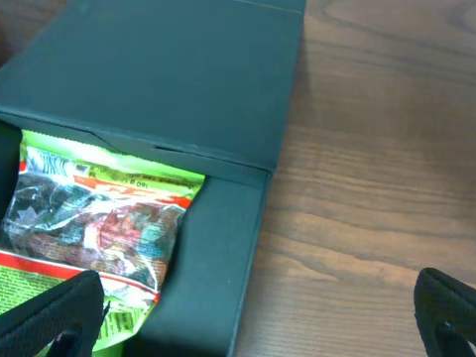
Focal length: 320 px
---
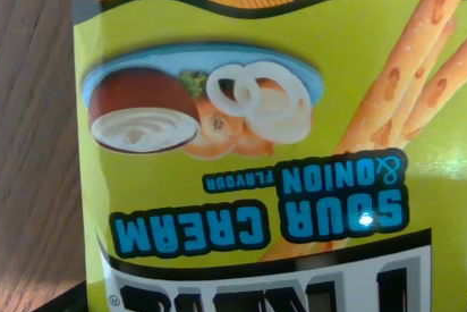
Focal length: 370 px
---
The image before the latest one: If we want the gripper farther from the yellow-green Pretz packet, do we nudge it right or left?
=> Right
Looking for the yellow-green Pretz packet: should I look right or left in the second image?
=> Right
